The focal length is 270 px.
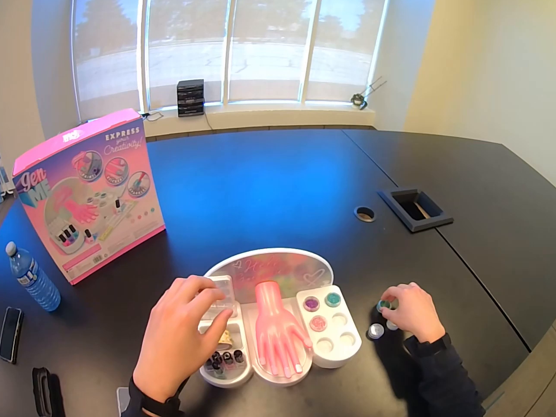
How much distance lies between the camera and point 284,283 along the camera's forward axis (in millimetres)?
514

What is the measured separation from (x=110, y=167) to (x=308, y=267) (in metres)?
0.457

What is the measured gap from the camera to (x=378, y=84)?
8.506 ft

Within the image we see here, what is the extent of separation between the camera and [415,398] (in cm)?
34.7

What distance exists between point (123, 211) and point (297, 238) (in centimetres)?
42.6

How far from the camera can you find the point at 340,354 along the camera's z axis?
403mm

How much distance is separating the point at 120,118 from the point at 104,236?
0.260 m

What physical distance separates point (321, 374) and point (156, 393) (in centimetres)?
30.2

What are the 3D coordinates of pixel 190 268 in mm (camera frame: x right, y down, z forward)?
(-208, 139, 596)

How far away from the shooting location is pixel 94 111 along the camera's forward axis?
7.155 feet

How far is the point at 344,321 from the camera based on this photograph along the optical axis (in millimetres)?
447

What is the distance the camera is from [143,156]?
20.42 inches

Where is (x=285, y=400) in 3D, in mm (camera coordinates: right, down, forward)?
(-1, 325, 368)

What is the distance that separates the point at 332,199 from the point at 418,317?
0.477 meters

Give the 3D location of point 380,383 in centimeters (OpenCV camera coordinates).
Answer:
(17.3, 32.4, 38.4)

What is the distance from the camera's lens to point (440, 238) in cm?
67.0

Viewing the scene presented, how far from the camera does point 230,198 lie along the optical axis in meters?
0.817
